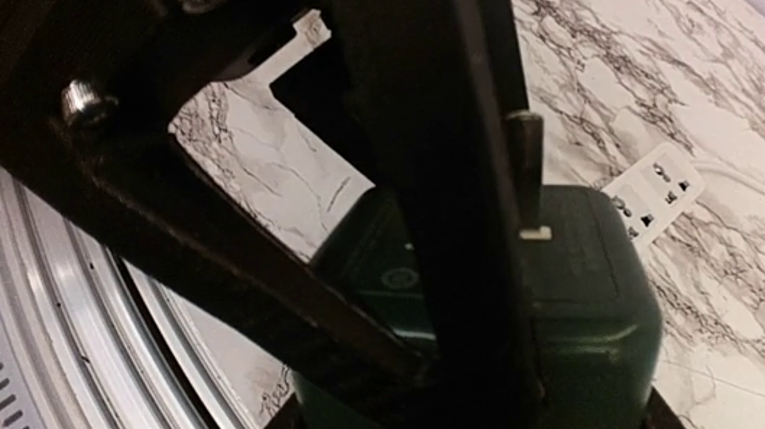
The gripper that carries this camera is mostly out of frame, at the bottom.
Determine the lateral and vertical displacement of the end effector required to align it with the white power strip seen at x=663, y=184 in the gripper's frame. right by 150 millimeters, then down by 74 millimeters
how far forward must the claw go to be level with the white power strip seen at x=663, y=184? 230 millimeters
